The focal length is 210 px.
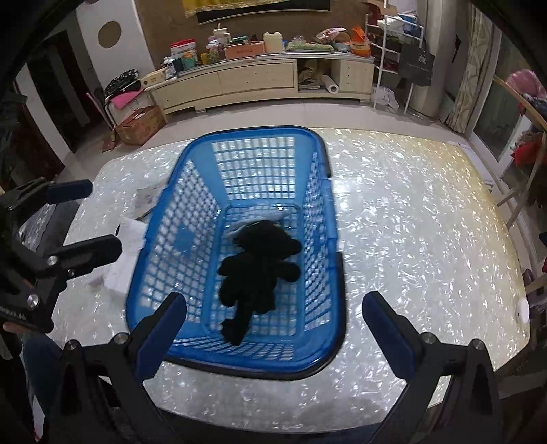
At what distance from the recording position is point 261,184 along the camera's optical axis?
12.64 inches

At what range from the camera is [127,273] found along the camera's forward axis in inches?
10.75

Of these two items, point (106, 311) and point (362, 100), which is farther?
point (362, 100)

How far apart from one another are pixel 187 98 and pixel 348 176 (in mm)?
1559

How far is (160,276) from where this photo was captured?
0.188 meters

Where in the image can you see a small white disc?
[522,309]

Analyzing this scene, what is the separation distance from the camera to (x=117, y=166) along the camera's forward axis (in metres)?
0.488

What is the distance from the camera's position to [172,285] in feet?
0.675

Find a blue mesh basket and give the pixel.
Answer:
(191, 191)

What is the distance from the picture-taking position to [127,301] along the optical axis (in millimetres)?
143

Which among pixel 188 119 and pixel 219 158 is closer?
pixel 219 158

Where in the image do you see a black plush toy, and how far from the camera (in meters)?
(259,266), 0.239 meters

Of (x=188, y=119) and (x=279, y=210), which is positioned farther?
(x=188, y=119)

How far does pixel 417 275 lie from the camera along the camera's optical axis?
0.262m

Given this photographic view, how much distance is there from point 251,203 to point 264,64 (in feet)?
4.439

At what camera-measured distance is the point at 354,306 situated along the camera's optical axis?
9.98 inches

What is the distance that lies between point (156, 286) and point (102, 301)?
245mm

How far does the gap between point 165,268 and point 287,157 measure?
0.689ft

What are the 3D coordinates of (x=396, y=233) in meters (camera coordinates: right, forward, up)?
(0.199, 0.302, -0.002)

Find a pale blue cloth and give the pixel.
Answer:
(259, 219)

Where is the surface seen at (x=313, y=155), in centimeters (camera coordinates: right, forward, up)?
(4.8, 24.7, 9.5)
